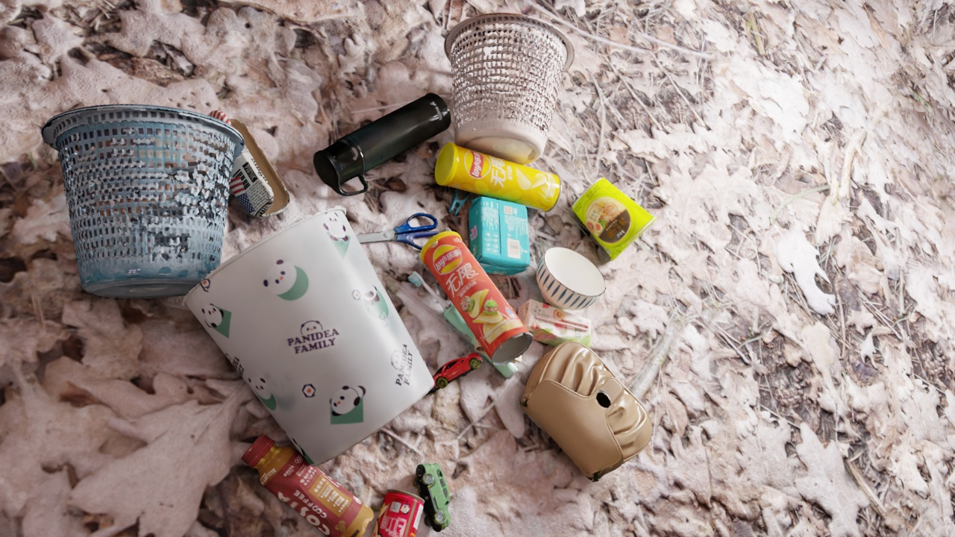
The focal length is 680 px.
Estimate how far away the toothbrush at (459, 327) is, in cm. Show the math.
Edge pixels: (407, 277), (515, 373)
Actual span across the view ≈ 22.3 cm
Apparent span = √((515 − 407)² + (373 − 277)²) = 144 px
Distance from the camera = focal length × actual span / apparent span = 680 × 22.3 / 144 = 105.3 cm
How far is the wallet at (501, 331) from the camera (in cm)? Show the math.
Edge pixels: (474, 306), (512, 361)
Actual span across the view ≈ 10.4 cm
Apparent span = √((512 − 474)² + (361 − 306)²) = 67 px
Distance from the camera = focal length × actual span / apparent span = 680 × 10.4 / 67 = 105.6 cm
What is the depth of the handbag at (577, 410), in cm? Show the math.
Edge pixels: (538, 361), (631, 458)
Actual span across the view ≈ 20.7 cm
Apparent span = √((631 − 538)² + (458 − 361)²) = 134 px
Distance from the camera = focal length × actual span / apparent span = 680 × 20.7 / 134 = 105.0 cm
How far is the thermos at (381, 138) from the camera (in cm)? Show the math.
Edge pixels: (323, 182), (448, 108)
Actual span across the view ≈ 23.5 cm
Apparent span = √((448 − 323)² + (182 − 108)²) = 145 px
Distance from the camera = focal length × actual span / apparent span = 680 × 23.5 / 145 = 110.2 cm
